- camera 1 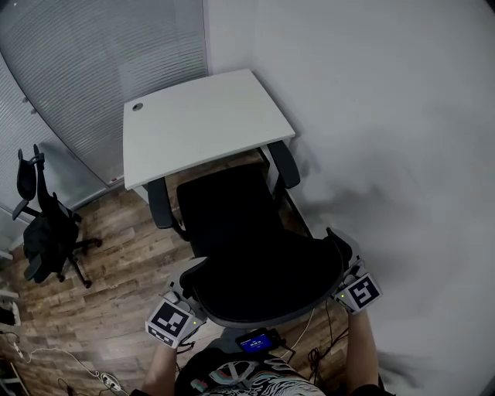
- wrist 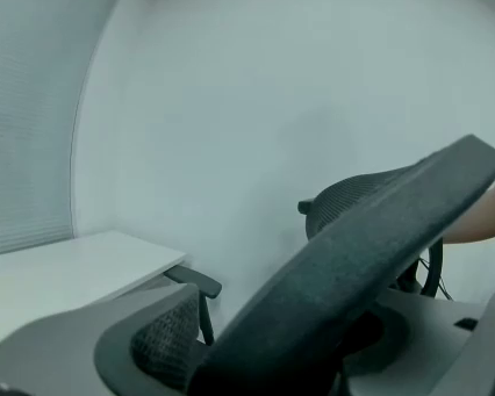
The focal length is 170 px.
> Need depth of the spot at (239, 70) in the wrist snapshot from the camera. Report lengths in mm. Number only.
705
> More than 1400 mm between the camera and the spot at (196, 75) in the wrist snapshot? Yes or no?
no
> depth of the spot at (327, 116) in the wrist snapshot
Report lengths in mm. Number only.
621
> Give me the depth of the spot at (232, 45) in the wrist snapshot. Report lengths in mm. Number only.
705
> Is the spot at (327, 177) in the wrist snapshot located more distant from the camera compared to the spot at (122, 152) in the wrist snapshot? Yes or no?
no
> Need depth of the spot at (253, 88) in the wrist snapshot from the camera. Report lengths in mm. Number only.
693
